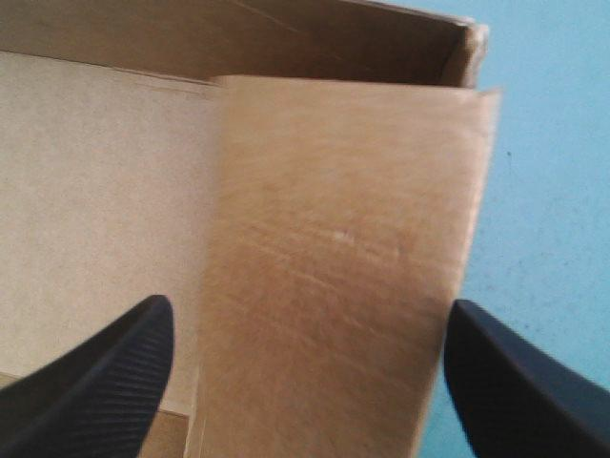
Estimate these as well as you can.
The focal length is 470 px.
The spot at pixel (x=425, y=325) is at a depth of 0.12 metres.
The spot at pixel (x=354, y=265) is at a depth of 0.13 metres.
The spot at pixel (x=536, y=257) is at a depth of 0.24 metres.
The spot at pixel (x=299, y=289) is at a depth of 0.14 metres.
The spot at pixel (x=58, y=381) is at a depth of 0.08 metres.
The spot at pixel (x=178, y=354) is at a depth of 0.11 metres.
